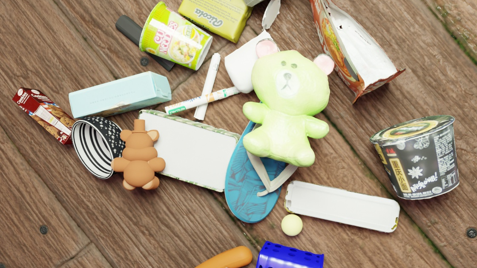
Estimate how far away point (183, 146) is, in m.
0.728
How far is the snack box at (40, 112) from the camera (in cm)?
78.7
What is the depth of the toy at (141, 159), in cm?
71.5
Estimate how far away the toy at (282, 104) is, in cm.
64.5
